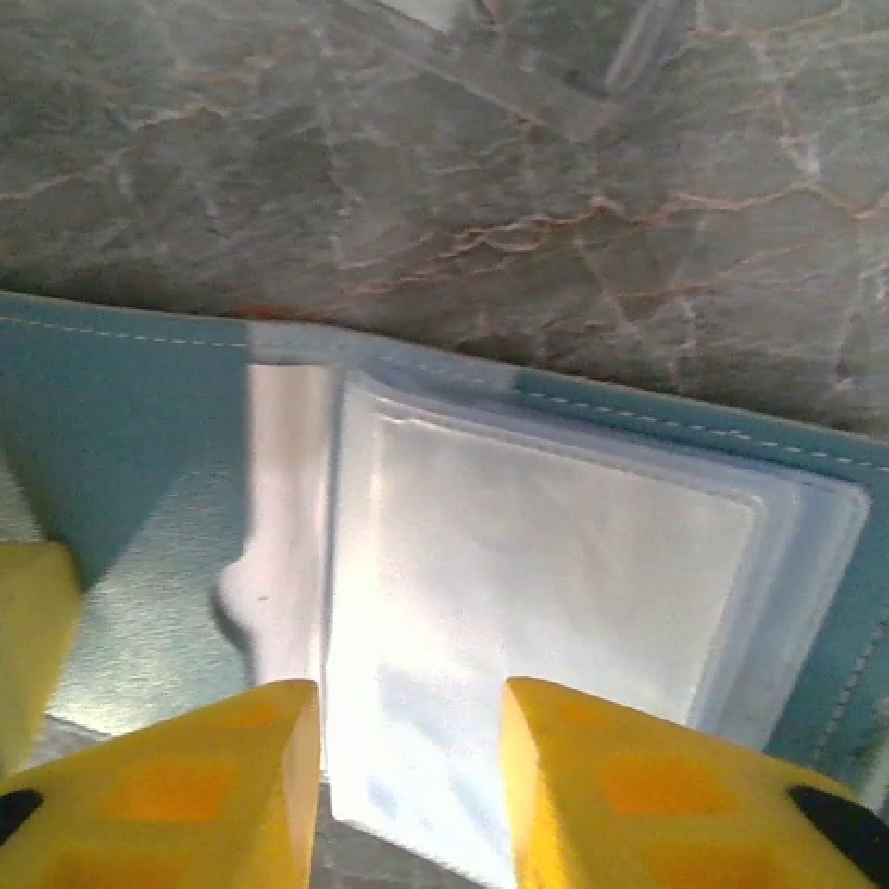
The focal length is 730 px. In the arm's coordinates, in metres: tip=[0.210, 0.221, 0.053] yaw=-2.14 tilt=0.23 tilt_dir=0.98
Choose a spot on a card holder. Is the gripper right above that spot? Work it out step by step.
Card holder: pixel (339, 508)
Going straight down, the gripper lands at: (456, 559)
Gap right in the picture ~ -0.022 m
Gap up in the picture ~ 0.006 m
Picture right, in the arm's axes = (cos(yaw), sin(yaw)) = (cos(-2.14), sin(-2.14)) = (-0.539, -0.842)
Picture up, in the arm's axes = (-sin(yaw), cos(yaw)) = (0.842, -0.539)
Move = gap right * picture right + gap up * picture up = -0.022 * (-0.539, -0.842) + 0.006 * (0.842, -0.539) = (0.017, 0.015) m
Goal = tip + move = (0.210, 0.221) + (0.017, 0.015) = (0.227, 0.236) m
Distance to move = sqrt(0.017**2 + 0.015**2) = 0.023 m
Lined up (within 0.02 m)? 0.023 >= 0.02, so no
